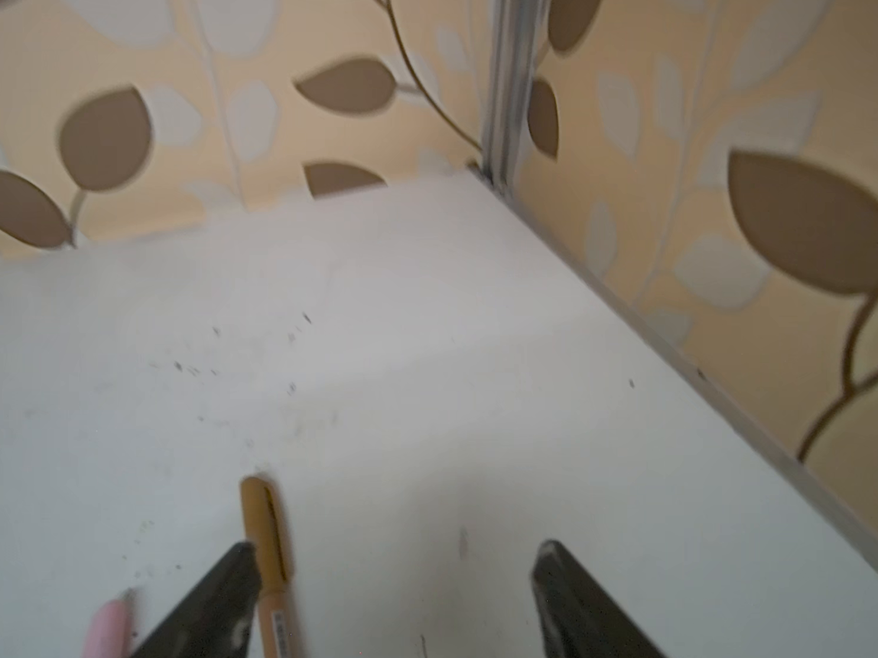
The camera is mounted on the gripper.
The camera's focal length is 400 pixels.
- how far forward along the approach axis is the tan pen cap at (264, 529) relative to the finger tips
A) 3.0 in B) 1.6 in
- A)
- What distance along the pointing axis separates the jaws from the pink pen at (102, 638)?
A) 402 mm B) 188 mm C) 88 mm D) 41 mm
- D)
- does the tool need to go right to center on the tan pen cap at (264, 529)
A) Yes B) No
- B)
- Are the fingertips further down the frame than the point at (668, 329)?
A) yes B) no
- A)
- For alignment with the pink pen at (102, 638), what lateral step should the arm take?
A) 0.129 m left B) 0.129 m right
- A)
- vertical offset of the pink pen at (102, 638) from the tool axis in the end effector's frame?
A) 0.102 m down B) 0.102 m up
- A)
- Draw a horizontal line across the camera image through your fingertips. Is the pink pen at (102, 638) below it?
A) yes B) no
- A)
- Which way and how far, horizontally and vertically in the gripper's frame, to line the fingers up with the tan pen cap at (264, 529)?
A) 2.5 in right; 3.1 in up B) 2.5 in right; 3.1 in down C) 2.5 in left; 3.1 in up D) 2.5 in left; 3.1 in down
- D)
